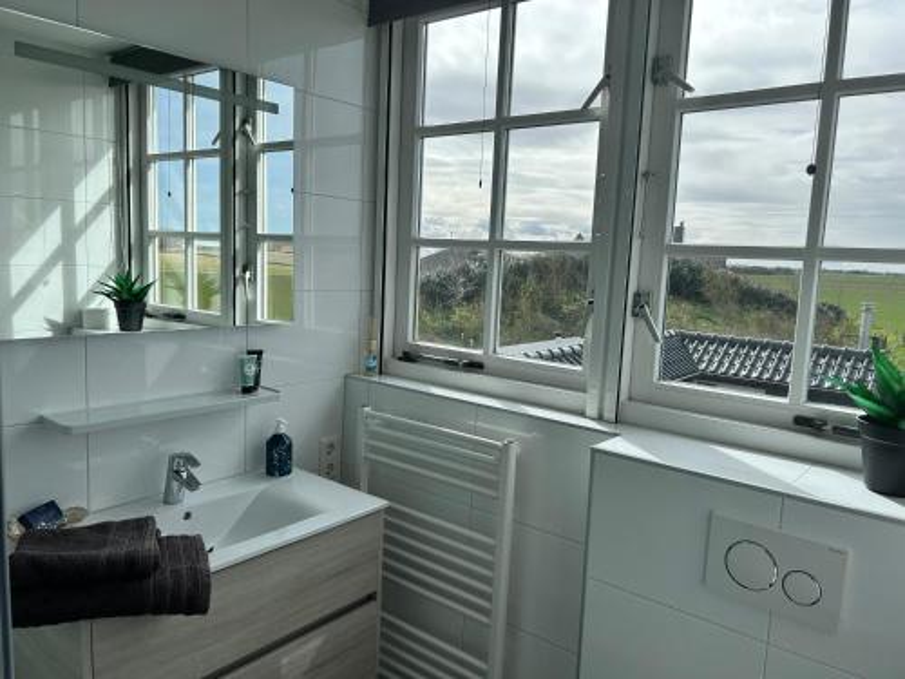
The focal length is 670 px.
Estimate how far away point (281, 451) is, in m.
2.043
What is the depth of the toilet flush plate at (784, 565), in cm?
127.8
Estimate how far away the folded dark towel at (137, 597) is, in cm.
132.4
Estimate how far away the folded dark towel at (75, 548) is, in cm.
130.4
